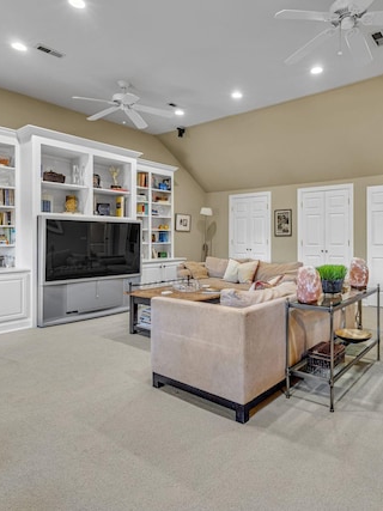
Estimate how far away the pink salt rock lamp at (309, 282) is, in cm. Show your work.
Endpoints: (309, 265), (309, 304)
Physical size ≈ 28.4 cm
Apparent size = 304 − 265 = 39 px
Focal length ≈ 350 px
Distance from the camera = focal length × physical size / apparent size = 350 × 28.4 / 39 = 254.9 cm
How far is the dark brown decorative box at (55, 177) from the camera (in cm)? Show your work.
Endpoints: (42, 174), (65, 177)
Physical size ≈ 35.3 cm
Apparent size = √((65 − 42)² + (177 − 174)²) = 23 px
Distance from the camera = focal length × physical size / apparent size = 350 × 35.3 / 23 = 537.2 cm
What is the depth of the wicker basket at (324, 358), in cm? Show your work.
Endpoints: (307, 355), (345, 355)
Physical size ≈ 30.3 cm
Apparent size = 345 − 307 = 38 px
Distance from the camera = focal length × physical size / apparent size = 350 × 30.3 / 38 = 279.1 cm
